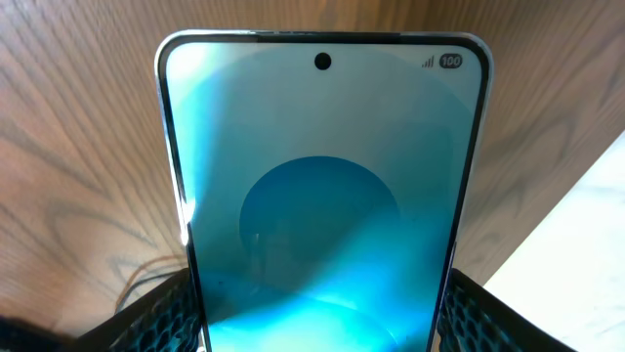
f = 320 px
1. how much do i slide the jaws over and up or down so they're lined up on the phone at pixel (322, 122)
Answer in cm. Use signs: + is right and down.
(0.3, -5.2)
